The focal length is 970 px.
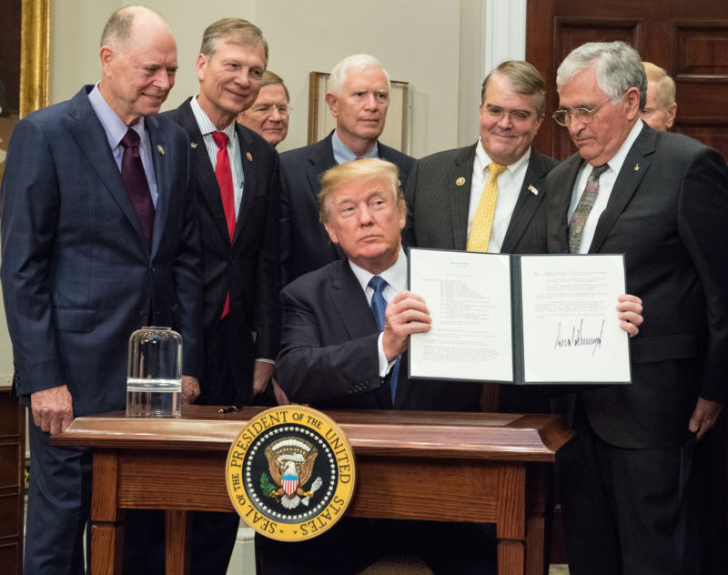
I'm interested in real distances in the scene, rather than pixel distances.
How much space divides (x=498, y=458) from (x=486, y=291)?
490 mm

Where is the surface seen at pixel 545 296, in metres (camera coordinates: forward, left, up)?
(2.49, -0.46, -0.02)

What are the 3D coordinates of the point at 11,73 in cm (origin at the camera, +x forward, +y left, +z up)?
(560, 203, 123)

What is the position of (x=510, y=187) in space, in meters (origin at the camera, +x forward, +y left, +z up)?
(3.47, -0.52, 0.35)

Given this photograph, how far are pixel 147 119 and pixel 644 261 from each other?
1629 millimetres

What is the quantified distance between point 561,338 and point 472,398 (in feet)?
1.54

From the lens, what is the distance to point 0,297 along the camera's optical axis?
5785mm

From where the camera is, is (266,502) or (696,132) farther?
(696,132)

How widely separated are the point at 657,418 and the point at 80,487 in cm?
168

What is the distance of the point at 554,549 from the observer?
4.72 metres

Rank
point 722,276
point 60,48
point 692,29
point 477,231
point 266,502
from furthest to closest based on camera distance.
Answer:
point 60,48 > point 692,29 > point 477,231 > point 722,276 > point 266,502

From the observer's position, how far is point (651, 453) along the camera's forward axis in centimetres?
277

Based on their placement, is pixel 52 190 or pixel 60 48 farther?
pixel 60 48

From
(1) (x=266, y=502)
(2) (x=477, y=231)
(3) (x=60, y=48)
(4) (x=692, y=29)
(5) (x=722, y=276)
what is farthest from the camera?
(3) (x=60, y=48)

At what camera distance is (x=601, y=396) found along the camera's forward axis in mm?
2857

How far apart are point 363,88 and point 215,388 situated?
1360 mm

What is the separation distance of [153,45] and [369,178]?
0.82 meters

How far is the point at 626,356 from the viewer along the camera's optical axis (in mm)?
2465

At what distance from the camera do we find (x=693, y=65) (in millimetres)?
4848

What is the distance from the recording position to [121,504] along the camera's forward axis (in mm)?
2266

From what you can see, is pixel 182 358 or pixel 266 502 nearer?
pixel 266 502

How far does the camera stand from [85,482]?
2.87m

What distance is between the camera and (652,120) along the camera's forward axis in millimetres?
3963
